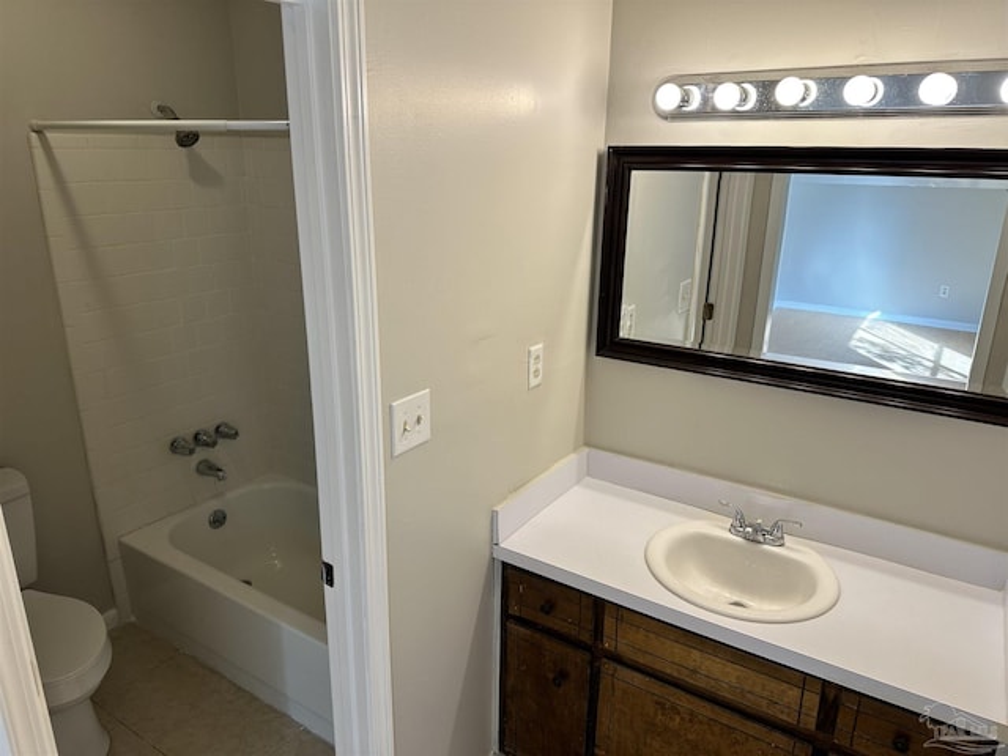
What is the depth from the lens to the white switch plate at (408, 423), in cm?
145.0
